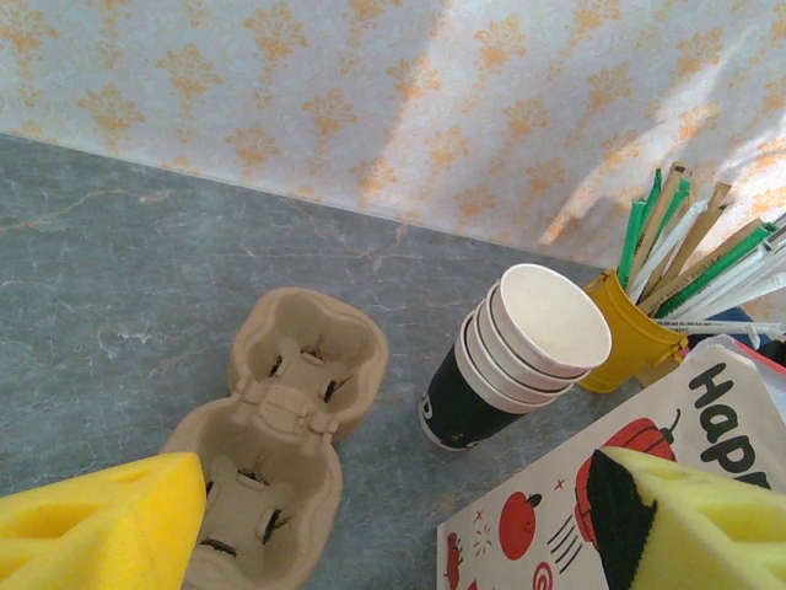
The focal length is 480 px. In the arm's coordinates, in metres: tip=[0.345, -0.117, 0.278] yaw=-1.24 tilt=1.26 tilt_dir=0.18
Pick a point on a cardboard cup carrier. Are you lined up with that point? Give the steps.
Cardboard cup carrier: pixel (289, 430)
Spot straight below the gripper: below the picture
Gap right in the picture ≈ 0.011 m
Gap up in the picture ≈ 0.110 m
Picture right, in the arm's axes = (cos(yaw), sin(yaw)) = (cos(-1.24), sin(-1.24)) = (0.325, -0.946)
Picture up, in the arm's axes = (-sin(yaw), cos(yaw)) = (0.946, 0.325)
Move = gap right × picture right + gap up × picture up = 0.011 × (0.325, -0.946) + 0.110 × (0.946, 0.325) = (0.108, 0.025) m
Goal = tip + move = (0.345, -0.117) + (0.108, 0.025) = (0.453, -0.092) m
Length of the move = √(0.108² + 0.025²) = 0.111 m
Lined up (within 0.02 m)? 0.111 ≥ 0.02, so no
